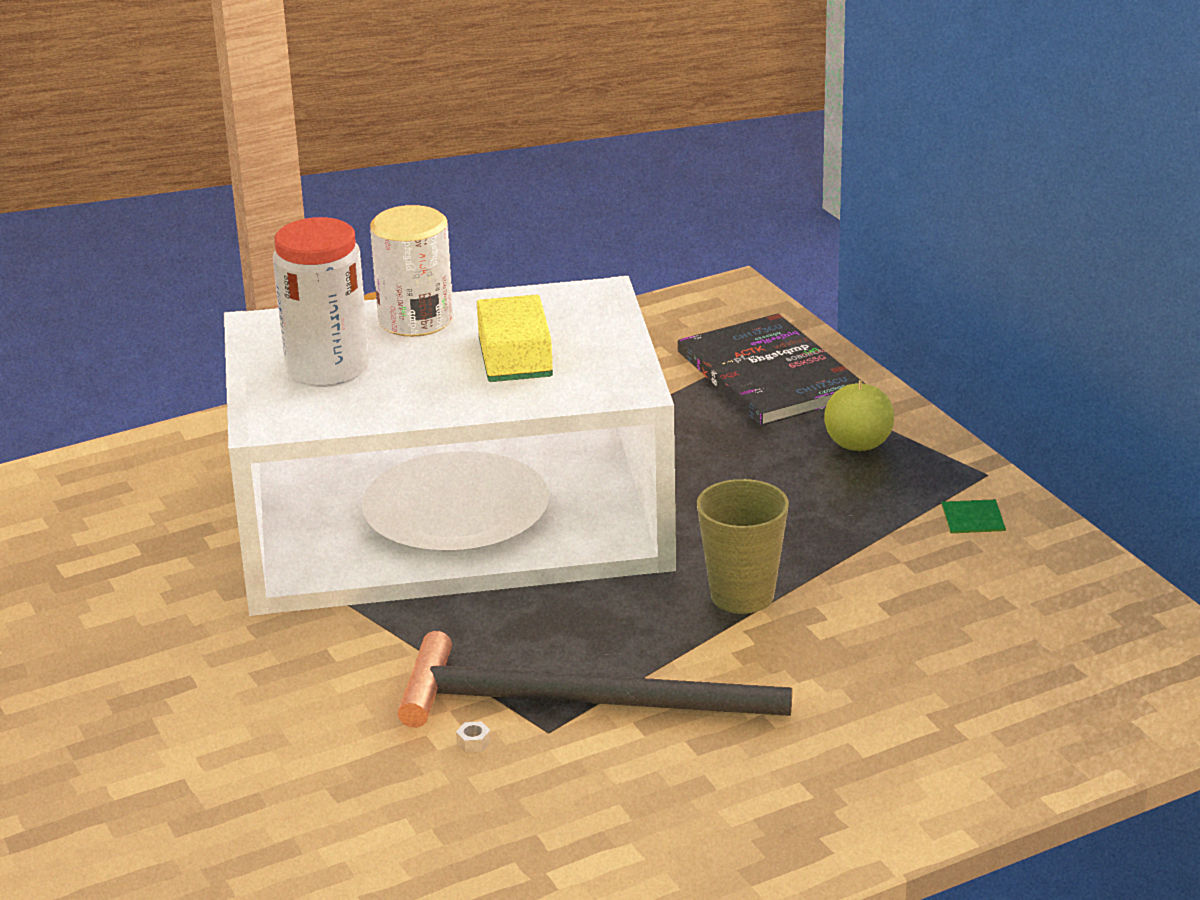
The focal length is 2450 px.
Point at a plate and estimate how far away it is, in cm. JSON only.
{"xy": [455, 500], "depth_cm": 243.4}
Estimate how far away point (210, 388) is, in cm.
460.1
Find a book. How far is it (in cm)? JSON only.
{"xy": [767, 367], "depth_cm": 266.5}
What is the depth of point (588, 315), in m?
2.42
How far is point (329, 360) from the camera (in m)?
2.29
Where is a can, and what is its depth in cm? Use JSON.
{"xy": [412, 270], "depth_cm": 235.0}
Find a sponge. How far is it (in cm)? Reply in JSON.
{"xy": [514, 338], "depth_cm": 229.5}
